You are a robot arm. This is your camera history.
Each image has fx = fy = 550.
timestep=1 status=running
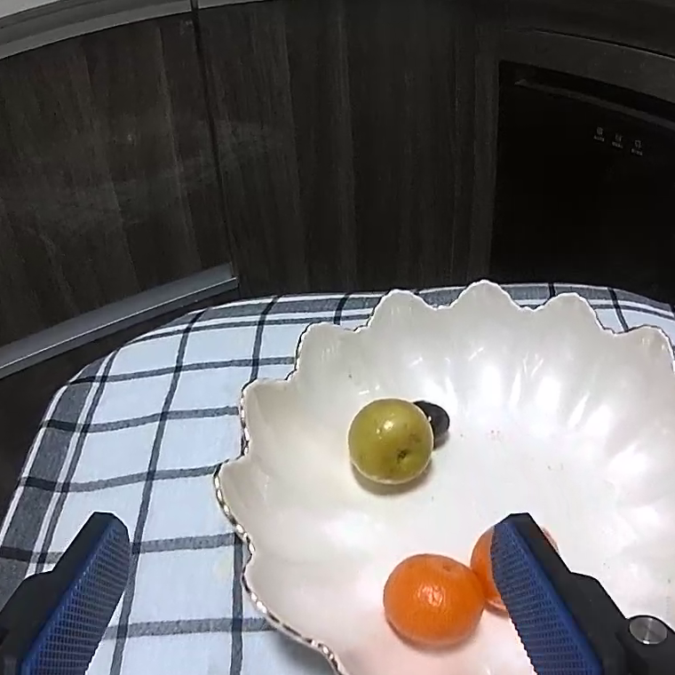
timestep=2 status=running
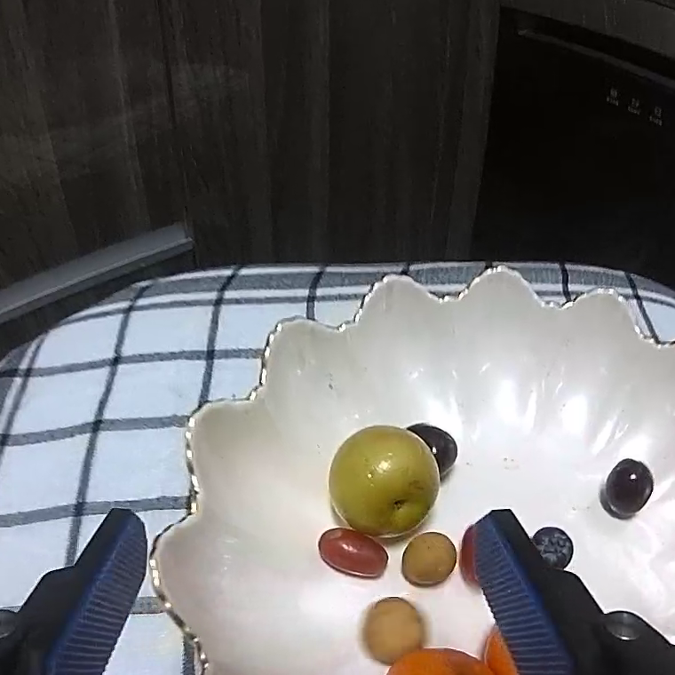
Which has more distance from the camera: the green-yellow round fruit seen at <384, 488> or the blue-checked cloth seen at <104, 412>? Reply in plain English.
I'd go with the blue-checked cloth.

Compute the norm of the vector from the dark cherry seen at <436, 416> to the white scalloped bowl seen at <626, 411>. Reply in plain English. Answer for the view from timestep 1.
I'd say 5.0 inches.

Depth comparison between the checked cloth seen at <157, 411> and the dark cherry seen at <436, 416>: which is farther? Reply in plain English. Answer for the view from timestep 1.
That would be the checked cloth.

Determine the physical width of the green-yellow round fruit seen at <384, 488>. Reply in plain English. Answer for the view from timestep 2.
Somewhere near 1.9 inches.

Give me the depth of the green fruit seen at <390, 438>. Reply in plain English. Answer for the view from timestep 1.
11.4 inches.

